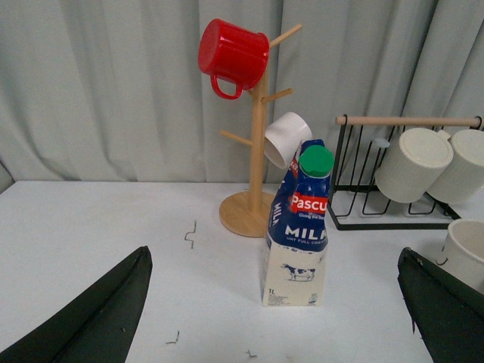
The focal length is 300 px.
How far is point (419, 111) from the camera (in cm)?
53.9
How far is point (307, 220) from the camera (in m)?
0.292
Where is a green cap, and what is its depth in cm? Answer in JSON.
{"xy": [316, 160], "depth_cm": 28.7}
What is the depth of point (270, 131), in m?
0.473
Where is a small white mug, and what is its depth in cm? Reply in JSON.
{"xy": [290, 130], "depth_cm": 47.0}
